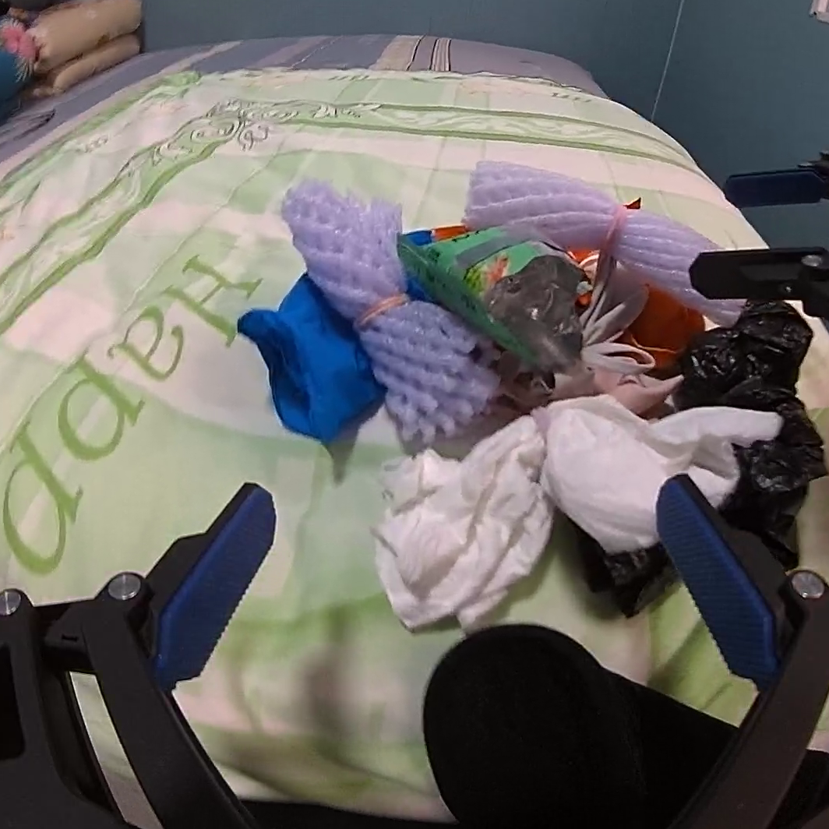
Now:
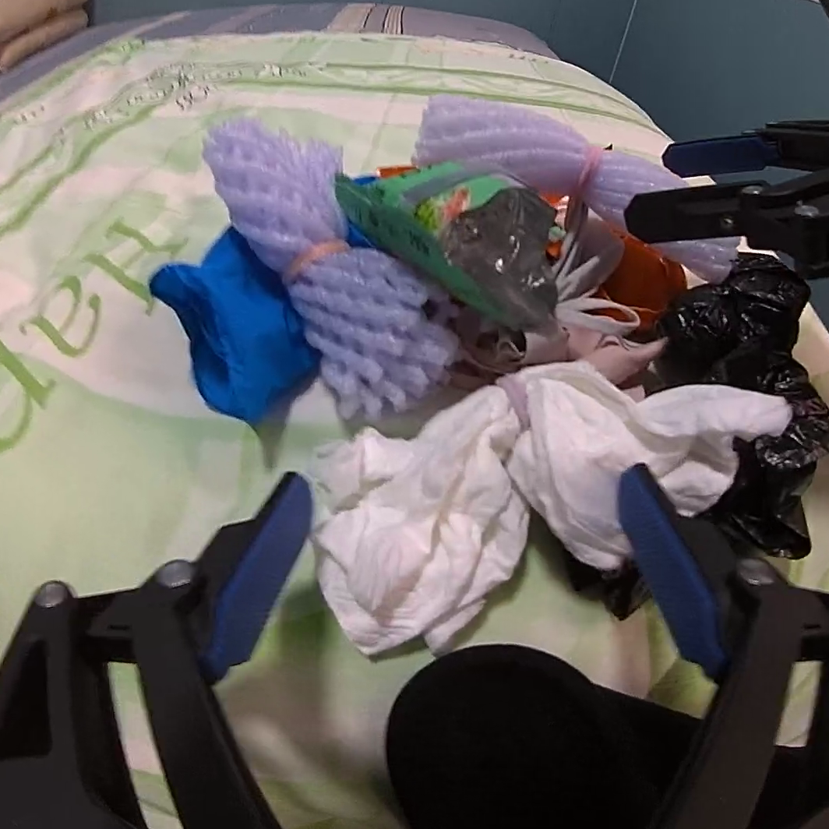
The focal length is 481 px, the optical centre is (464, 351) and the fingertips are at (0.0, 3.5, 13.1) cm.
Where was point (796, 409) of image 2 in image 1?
[787, 435]
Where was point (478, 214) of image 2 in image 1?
[517, 276]
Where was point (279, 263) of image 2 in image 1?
[351, 312]
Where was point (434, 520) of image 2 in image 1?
[469, 520]
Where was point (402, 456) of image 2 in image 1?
[452, 471]
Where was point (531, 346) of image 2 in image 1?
[559, 384]
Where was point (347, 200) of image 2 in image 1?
[407, 258]
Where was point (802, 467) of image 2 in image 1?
[791, 490]
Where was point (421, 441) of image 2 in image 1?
[467, 459]
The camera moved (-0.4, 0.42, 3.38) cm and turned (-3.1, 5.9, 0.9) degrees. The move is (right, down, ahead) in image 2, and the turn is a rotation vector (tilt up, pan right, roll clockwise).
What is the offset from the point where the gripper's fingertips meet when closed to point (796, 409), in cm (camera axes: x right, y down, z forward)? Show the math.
Same point in image 1: (787, 435)
Lens distortion: noticeable, but triangulation still works here
With the camera's turn undone = (787, 435) rotated by (3.1, -5.9, -0.9) degrees = (719, 400)
Parallax in x = 719 - 796 = -77 px
Pixels from centre = 719 - 464 = 255 px
Depth = (focal length × move right - pixels from centre × move ahead) / parallax = (481 × (-0.4) - 255 × 3.38) / (-77) = (-192.4 - 861.9) / (-77) = -1054.3 / (-77) = 13.7 cm
Right of the camera ≈ 11.5 cm
Down from the camera ≈ 2.0 cm
From the fingertips = (right, down, depth) - fingertips = (11.5, 2.0, 13.7) - (0.0, 3.5, 13.1) = (11.5, -1.5, 0.6) cm
Between the fingers? no
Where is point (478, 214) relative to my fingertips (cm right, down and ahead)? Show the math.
Same point in image 1: (517, 276)
Lens distortion: too large to triangulate
Depth by eye ≈ 13.0 cm
Right of the camera = (x - centre x) × depth / focal length = (478 - 464) × 13.0 / 481 = 0.4 cm
Down from the camera = (y - centre y) × depth / focal length = (214 - 351) × 13.0 / 481 = -3.7 cm
From the fingertips = (right, down, depth) - fingertips = (0.4, -3.7, 13.0) - (0.0, 3.5, 13.1) = (0.4, -7.2, -0.1) cm
Between the fingers? no
